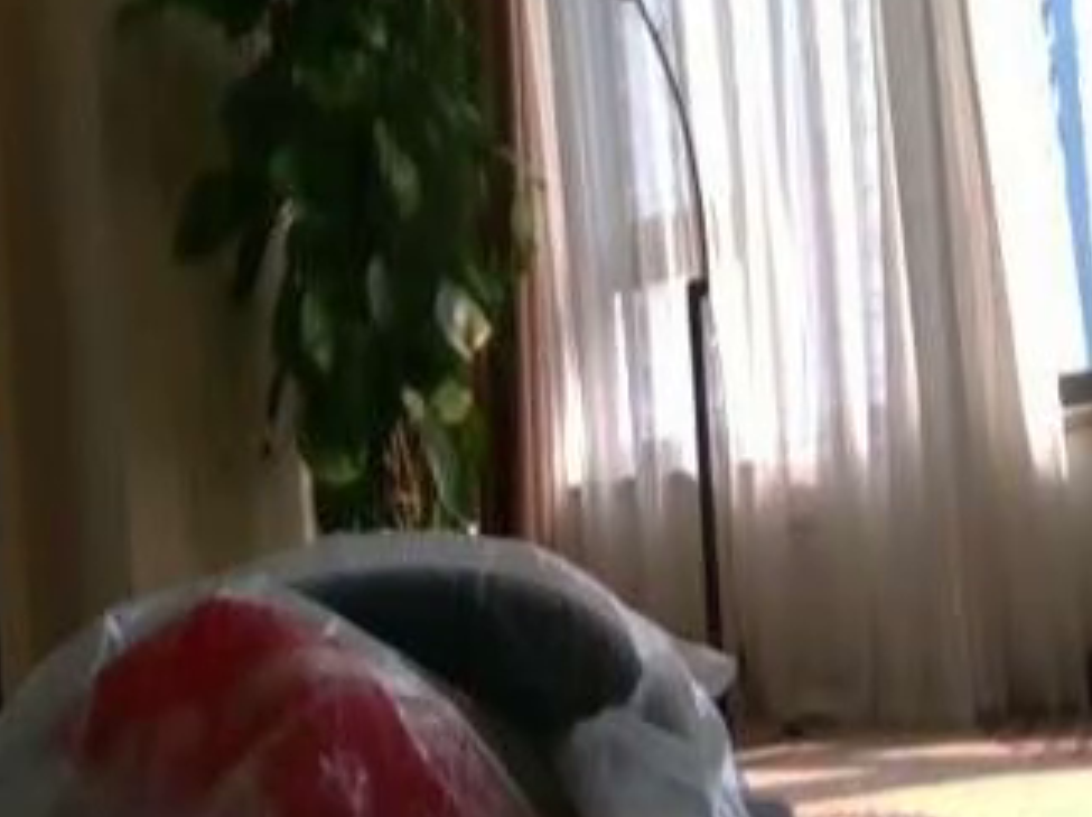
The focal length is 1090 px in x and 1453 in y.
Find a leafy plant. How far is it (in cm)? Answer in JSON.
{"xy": [364, 159], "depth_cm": 213.7}
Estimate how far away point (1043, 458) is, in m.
2.231
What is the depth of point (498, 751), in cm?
22.0
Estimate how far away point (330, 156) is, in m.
2.127
